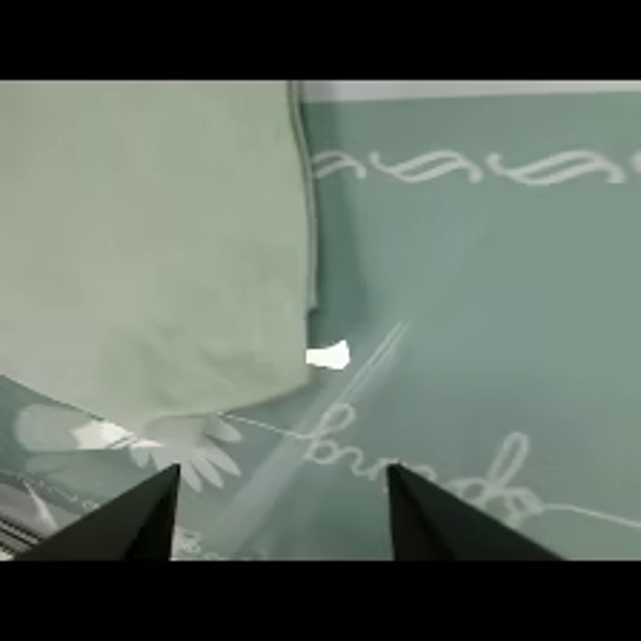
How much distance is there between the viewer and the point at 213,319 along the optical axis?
0.873ft

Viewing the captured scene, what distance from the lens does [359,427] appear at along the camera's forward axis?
0.25 meters

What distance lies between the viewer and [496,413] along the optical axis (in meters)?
0.22

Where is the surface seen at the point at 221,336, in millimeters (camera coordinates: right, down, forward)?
(-23, -9, 269)

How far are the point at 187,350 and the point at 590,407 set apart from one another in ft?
0.53

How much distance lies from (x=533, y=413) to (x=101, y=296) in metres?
0.19

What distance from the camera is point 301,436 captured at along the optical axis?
0.28 meters

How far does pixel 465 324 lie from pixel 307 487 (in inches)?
4.61

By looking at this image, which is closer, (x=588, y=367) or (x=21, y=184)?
(x=588, y=367)

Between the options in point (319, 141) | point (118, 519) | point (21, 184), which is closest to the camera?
point (118, 519)

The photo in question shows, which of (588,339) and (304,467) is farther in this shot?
(304,467)

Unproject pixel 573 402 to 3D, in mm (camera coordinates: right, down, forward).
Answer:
(90, 14, 200)

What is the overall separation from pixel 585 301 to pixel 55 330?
0.802ft

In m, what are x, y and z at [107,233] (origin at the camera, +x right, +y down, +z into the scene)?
(-0.071, -0.051, 0.272)

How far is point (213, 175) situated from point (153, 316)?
0.258 ft

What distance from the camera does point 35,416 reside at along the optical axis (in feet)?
1.28

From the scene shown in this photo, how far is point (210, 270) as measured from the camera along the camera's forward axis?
25.3 centimetres

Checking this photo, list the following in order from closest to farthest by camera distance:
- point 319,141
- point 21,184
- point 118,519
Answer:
1. point 118,519
2. point 319,141
3. point 21,184

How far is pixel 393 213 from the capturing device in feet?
0.66

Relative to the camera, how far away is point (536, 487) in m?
0.22

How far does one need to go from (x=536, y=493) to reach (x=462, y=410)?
0.04 m

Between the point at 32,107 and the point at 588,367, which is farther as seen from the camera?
the point at 32,107

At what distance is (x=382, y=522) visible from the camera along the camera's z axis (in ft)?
0.91
